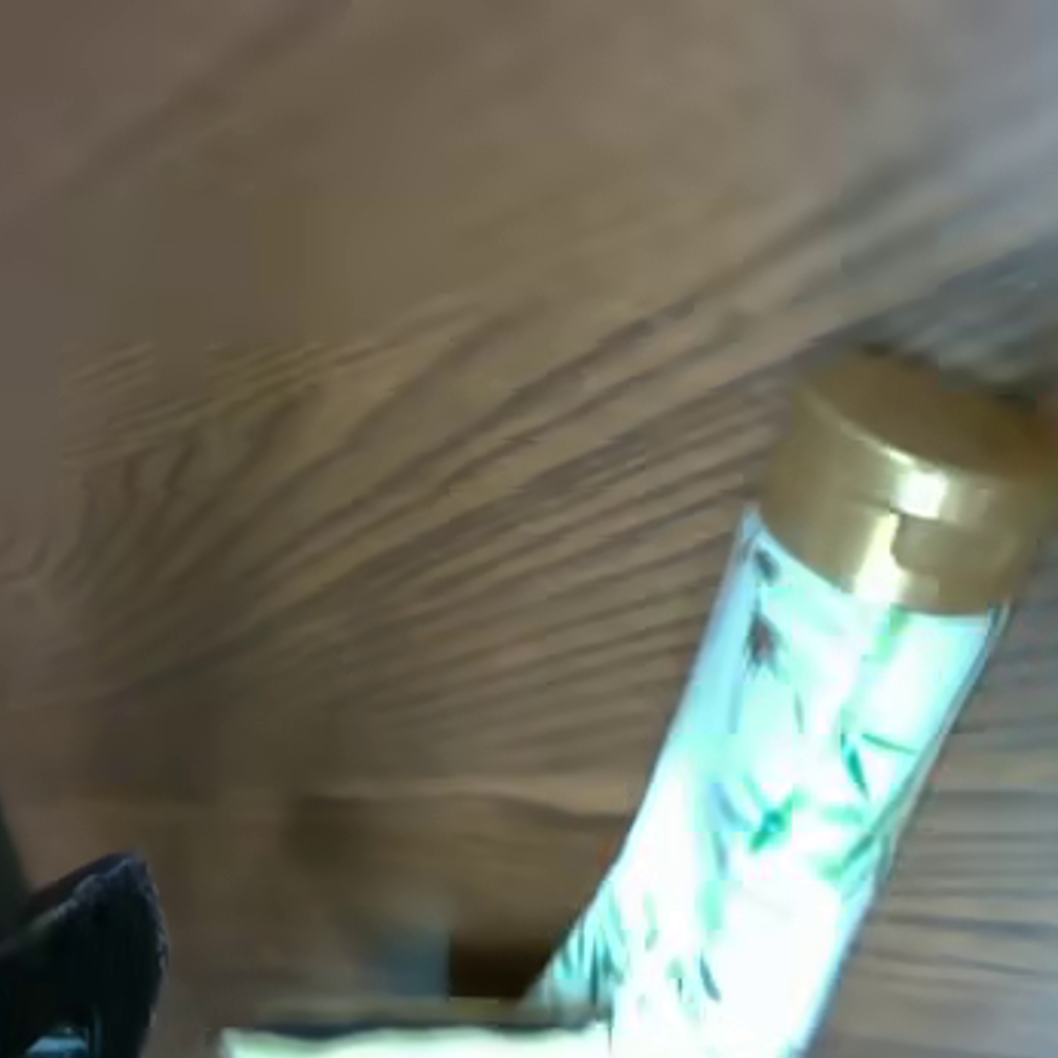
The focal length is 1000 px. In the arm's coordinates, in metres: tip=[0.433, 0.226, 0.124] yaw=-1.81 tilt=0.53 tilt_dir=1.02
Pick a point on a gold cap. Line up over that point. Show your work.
Gold cap: at (921, 469)
Spot straight below the gripper: (880, 643)
Error right in the image ~ 0.005 m
Error up in the image ~ 0.029 m
Image right, in the arm's axes = (cos(yaw), sin(yaw)) = (cos(-1.81), sin(-1.81)) = (-0.237, -0.972)
Image up, in the arm's axes = (-sin(yaw), cos(yaw)) = (0.972, -0.237)
Move = error right * image right + error up * image up = 0.005 * (-0.237, -0.972) + 0.029 * (0.972, -0.237) = (0.027, -0.012) m
New position = tip + move = (0.433, 0.226) + (0.027, -0.012) = (0.460, 0.214) m
Distance to move = sqrt(0.027**2 + (-0.012)**2) = 0.030 m
Lined up before the move (within 0.02 m)? 0.030 >= 0.02, so no
